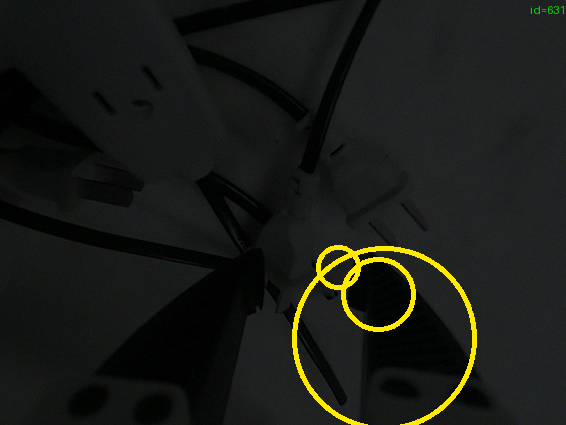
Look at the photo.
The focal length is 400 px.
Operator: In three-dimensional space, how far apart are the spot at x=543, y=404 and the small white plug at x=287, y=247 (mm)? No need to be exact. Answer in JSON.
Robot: {"value_mm": 162}
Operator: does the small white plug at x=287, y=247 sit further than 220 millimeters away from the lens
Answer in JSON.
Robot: {"value": false}
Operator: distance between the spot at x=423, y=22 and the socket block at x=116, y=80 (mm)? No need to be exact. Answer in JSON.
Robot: {"value_mm": 78}
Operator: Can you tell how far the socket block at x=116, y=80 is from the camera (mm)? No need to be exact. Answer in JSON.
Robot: {"value_mm": 80}
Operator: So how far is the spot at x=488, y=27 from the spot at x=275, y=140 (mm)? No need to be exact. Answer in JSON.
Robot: {"value_mm": 66}
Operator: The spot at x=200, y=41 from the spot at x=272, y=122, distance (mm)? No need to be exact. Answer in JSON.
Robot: {"value_mm": 30}
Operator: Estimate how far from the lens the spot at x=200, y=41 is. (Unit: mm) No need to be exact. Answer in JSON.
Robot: {"value_mm": 110}
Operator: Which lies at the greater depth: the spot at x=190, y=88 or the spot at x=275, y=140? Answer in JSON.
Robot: {"value": "spot at x=275, y=140"}
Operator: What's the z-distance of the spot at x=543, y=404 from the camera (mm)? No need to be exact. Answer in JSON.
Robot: {"value_mm": 190}
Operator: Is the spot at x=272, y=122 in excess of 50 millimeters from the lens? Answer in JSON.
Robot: {"value": true}
